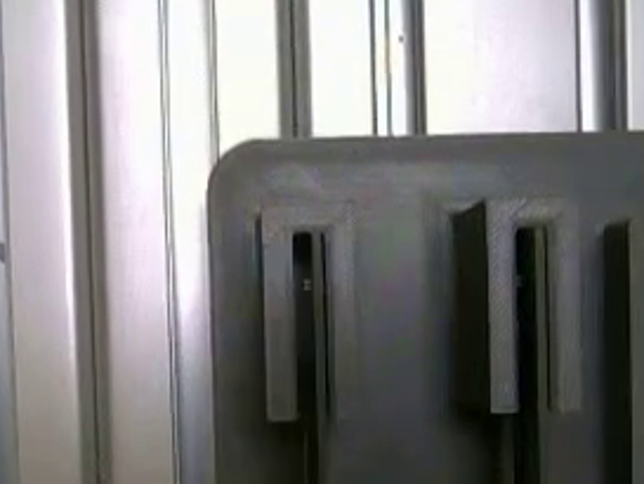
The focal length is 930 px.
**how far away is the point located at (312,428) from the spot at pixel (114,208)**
roughly 2.3 inches

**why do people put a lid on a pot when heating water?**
A lid traps heat and steam, so the water boils sooner and uses less energy.

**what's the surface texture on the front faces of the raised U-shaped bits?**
fine diagonal lines

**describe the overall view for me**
A dark grey plate with a rounded corner fills the lower right of the view. Raised, slotted U-shaped holders stick out from it, with another cut off at the right edge. Bright silvery vertical strips run behind it.

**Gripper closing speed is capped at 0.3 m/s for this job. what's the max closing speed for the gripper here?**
The gripper closing speed is capped at 0.3 m/s.

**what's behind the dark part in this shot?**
It's a pale, shiny metallic-looking surface with long vertical grooves.

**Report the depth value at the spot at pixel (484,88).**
roughly 7.4 inches

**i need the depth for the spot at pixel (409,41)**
roughly 7.4 inches

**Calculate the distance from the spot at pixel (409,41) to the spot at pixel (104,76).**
roughly 2.3 inches

